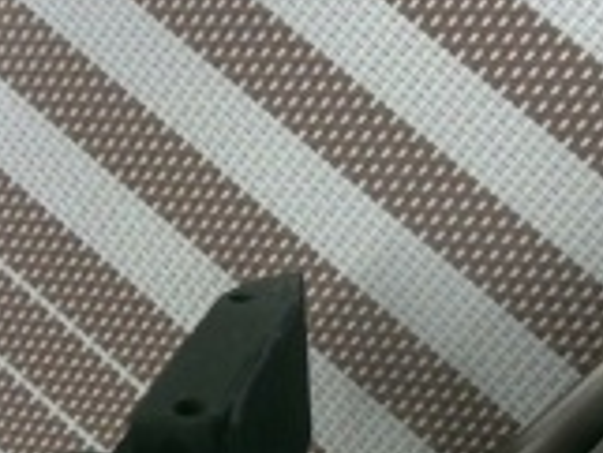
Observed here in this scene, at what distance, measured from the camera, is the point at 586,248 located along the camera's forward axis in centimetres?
10.9

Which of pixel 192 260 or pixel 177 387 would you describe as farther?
pixel 192 260

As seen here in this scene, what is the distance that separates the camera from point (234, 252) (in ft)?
0.417

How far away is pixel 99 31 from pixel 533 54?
0.066 m

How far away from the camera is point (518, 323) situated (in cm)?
11.3

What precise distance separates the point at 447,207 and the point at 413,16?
27 mm

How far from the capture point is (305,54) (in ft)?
0.399

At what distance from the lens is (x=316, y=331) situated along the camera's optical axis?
0.123 meters

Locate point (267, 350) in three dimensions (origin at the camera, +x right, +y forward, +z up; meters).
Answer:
(-0.003, 0.081, -0.012)

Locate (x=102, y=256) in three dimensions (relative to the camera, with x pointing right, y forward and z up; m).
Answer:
(-0.030, 0.135, -0.005)

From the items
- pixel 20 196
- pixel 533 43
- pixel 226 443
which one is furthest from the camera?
pixel 20 196

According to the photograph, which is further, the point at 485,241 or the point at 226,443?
the point at 485,241

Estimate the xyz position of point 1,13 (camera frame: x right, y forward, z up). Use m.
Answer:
(-0.045, 0.138, 0.033)

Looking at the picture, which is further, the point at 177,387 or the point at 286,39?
the point at 286,39

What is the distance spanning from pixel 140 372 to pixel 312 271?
0.109 feet

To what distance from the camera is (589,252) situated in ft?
0.358

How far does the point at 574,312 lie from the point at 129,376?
2.77 inches

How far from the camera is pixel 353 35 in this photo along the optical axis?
119mm

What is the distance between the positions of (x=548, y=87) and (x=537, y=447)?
51 millimetres

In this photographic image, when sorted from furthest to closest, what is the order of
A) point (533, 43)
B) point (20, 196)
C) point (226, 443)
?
1. point (20, 196)
2. point (533, 43)
3. point (226, 443)

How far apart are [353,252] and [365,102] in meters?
0.022

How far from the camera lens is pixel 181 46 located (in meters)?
0.128

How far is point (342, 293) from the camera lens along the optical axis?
12.2 cm
